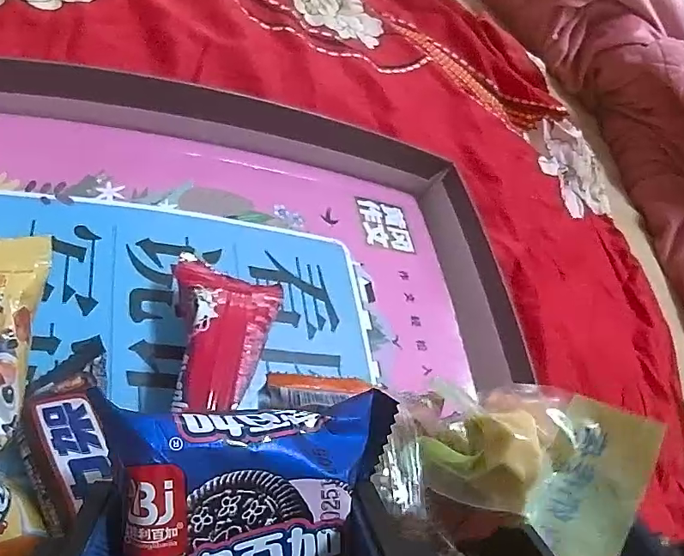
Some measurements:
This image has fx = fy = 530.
What's the distance to the point at column 262, row 252 from the camera position? Round it.
0.23 m.

The point at column 49, row 516 is how far from the camera? Round it.
0.11 m.

What's the camera depth reading for the point at column 556, row 203? Round it.
0.42 m.

What's the extra depth of the point at column 683, row 359 beyond the point at column 573, row 321? Round it.
0.13 m.

From the point at column 556, row 203, how far is the point at column 573, row 321? Round it.
0.12 m.

what depth is the point at column 285, row 51 at
Round it.
0.32 m.

